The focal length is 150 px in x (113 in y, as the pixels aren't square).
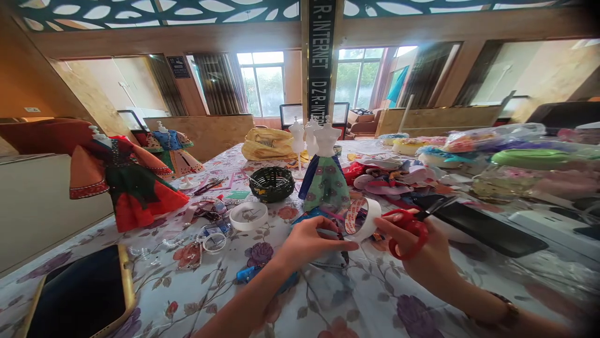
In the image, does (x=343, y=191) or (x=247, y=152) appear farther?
(x=247, y=152)

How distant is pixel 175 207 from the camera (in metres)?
0.39

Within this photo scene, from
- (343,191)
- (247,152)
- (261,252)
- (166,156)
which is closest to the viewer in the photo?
(261,252)

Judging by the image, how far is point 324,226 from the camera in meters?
0.26

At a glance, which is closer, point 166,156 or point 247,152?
point 166,156

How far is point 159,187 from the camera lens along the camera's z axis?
34.5 centimetres

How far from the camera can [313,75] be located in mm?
6839

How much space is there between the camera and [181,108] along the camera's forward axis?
2399 mm

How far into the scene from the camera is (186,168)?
0.48m

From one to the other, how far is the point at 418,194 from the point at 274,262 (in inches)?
16.60

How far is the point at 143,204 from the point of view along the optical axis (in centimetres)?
32.1

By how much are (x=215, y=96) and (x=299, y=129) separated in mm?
2711

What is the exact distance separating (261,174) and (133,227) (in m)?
0.31

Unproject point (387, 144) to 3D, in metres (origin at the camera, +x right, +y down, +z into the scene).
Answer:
(0.621, -0.243, 0.997)

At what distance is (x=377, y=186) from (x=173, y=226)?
0.51 metres

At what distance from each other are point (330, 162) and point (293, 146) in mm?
191

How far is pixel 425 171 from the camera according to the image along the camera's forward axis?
0.44 meters

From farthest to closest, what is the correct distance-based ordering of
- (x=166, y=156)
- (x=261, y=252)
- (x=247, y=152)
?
(x=247, y=152), (x=166, y=156), (x=261, y=252)

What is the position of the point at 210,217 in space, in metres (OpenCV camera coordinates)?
(-0.194, 0.141, 0.349)

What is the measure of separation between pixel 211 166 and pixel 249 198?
0.42m

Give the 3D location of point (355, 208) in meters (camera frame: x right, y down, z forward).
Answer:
(0.115, 0.092, 0.281)

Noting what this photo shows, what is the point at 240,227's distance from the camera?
1.037 feet
